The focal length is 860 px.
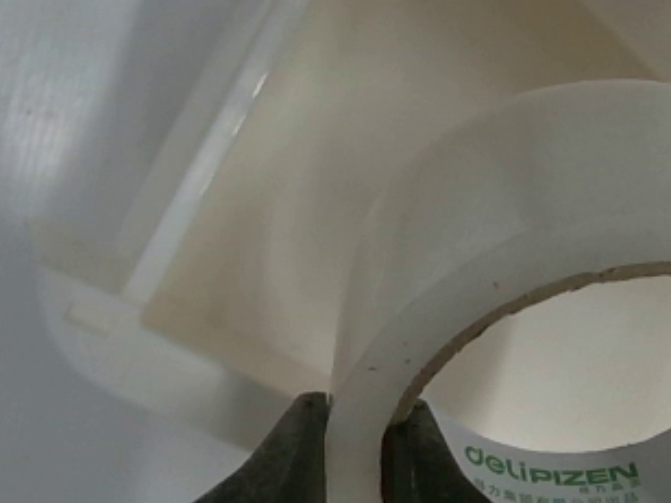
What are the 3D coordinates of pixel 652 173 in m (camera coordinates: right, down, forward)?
(0.044, -0.011, 0.116)

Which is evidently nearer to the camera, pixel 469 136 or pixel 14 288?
pixel 469 136

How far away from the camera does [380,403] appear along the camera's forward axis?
0.418ft

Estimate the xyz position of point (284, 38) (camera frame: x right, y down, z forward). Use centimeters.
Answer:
(-0.9, -4.0, 16.5)

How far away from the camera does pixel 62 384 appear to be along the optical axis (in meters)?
0.300

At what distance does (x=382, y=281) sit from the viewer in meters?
0.131

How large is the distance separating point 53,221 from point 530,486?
188 millimetres

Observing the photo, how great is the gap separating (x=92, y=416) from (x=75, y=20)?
0.135m

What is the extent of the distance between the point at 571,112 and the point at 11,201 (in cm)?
21.0

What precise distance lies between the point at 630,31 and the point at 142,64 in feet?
0.568

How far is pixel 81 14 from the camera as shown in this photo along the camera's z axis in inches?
11.36

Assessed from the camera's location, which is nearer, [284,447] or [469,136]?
[284,447]

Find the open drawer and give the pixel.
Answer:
[399,31]

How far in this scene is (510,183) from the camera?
12.5cm

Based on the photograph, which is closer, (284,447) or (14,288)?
(284,447)

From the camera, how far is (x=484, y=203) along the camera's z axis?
4.90 inches

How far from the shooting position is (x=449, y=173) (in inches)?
5.49

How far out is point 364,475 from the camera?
0.441 feet
